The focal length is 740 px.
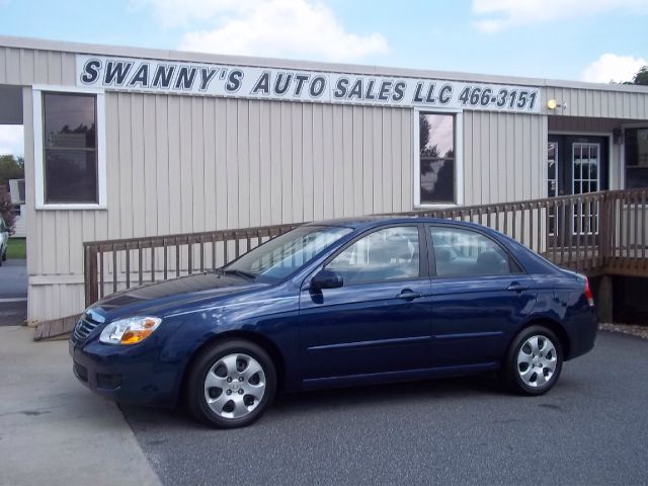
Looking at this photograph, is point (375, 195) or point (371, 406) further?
point (375, 195)

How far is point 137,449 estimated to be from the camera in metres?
5.05

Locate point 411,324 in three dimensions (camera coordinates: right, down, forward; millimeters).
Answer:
(703, 655, 5953)

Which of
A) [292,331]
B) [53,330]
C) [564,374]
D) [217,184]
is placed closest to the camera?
[292,331]

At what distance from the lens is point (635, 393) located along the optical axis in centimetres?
664

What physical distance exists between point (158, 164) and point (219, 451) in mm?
6253

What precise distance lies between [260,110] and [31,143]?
3.20m

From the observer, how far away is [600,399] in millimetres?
6434

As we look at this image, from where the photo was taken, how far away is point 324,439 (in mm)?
5258

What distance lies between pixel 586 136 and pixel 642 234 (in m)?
4.16

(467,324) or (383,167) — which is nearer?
(467,324)

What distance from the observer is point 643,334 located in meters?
9.99

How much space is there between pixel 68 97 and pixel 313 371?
20.5ft

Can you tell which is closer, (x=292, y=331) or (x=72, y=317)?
(x=292, y=331)

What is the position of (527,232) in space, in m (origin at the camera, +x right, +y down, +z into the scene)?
(3.43, -0.18, 12.52)

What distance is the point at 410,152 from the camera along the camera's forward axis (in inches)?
468

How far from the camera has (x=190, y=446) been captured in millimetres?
5102

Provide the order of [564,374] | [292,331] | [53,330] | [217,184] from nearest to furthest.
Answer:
[292,331] < [564,374] < [53,330] < [217,184]

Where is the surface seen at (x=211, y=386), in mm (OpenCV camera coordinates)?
(-814, 1034, 5348)

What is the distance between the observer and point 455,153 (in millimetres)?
12195

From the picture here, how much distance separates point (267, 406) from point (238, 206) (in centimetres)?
571

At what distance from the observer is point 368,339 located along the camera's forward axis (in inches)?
228

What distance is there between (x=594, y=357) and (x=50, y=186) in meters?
7.25
